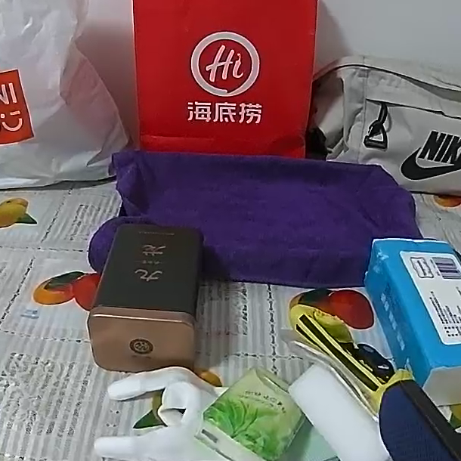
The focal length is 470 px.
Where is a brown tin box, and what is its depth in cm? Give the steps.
Position in the image: (150, 299)
Edges: (95, 296), (197, 301)
Size in the image = √((197 − 95)² + (301 − 296)²) = 102 px
Actual size ≈ 7.7 cm
Depth = focal length × actual size ÷ size in the image = 470 × 7.7 ÷ 102 = 35.5 cm
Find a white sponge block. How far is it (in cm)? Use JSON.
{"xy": [338, 418], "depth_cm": 25.9}
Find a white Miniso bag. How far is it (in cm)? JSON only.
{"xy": [13, 80], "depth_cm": 47.5}
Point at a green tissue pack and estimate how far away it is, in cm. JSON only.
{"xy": [252, 422], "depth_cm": 27.2}
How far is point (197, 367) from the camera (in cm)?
37.1
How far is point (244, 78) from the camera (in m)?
0.553
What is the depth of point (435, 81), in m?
0.553
